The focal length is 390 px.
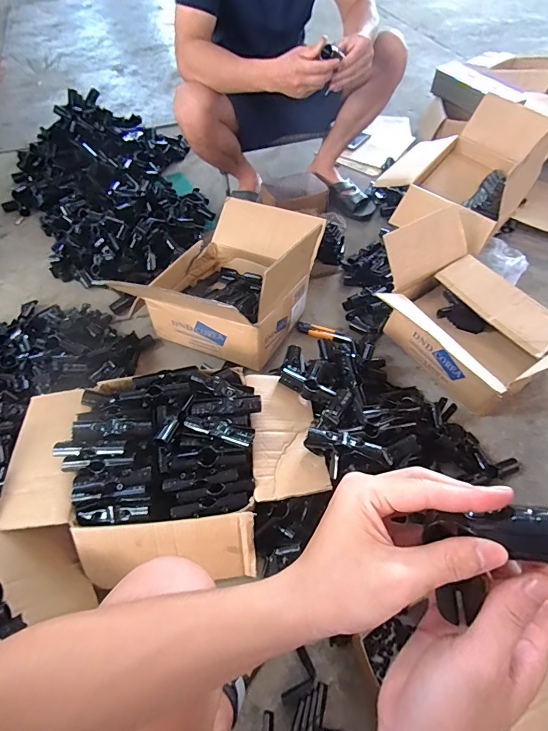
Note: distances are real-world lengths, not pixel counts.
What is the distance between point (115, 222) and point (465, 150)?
1177mm

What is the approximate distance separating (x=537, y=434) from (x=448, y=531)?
82.8 cm

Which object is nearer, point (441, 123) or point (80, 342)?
point (80, 342)

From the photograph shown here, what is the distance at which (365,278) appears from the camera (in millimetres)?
1144

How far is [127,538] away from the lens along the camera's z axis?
65.6 centimetres

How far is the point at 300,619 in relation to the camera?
227 mm

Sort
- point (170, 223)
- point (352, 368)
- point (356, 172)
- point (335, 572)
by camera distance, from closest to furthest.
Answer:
1. point (335, 572)
2. point (352, 368)
3. point (170, 223)
4. point (356, 172)

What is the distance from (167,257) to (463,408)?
3.049 ft

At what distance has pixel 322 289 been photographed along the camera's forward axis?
1184 mm

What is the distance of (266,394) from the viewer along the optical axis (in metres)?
0.795

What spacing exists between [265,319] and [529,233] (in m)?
1.068

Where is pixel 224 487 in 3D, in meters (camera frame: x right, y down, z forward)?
(-0.086, 0.211, 0.669)

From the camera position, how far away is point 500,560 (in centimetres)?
21.9

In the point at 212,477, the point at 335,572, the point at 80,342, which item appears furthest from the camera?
the point at 80,342

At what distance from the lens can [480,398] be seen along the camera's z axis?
88.0 centimetres

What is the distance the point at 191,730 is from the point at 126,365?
29.91 inches

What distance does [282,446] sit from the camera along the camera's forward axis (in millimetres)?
739

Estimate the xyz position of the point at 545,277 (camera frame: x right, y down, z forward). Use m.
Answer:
(0.853, -0.278, 1.219)

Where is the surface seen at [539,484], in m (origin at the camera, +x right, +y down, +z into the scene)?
(0.579, 0.259, 0.844)

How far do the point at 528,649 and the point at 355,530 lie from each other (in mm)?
115

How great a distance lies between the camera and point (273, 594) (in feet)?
0.786

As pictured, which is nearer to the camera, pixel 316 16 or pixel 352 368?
pixel 352 368

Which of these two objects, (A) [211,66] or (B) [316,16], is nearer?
(A) [211,66]
